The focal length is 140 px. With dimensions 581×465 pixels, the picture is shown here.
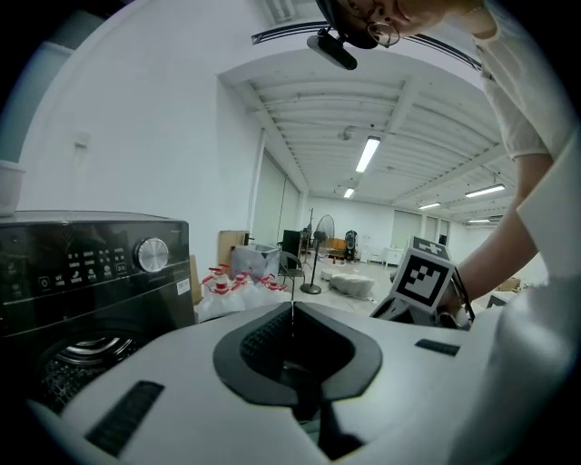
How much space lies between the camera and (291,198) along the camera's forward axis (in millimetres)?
4465

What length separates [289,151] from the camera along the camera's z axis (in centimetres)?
296.2

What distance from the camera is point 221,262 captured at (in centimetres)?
154.4

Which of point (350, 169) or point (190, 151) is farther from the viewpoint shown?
point (350, 169)

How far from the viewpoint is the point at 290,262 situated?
266.2cm

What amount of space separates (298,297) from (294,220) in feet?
10.80

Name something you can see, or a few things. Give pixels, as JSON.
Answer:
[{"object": "control knob", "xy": [152, 254]}]

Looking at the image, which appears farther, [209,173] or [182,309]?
[209,173]

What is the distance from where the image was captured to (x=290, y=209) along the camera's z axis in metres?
4.38

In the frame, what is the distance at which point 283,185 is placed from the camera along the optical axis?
3.65 meters

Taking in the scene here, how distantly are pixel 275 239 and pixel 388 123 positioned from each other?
334.5cm

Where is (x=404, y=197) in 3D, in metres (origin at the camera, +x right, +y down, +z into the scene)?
(4.055, -1.308, 3.908)

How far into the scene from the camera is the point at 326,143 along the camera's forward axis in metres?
2.45

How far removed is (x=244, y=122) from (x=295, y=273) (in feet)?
7.89

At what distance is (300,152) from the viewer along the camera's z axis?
296.4cm

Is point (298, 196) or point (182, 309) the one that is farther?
point (298, 196)

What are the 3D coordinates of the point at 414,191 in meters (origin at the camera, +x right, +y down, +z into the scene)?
(3.906, -1.359, 3.294)

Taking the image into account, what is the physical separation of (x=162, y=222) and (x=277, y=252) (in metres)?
1.65
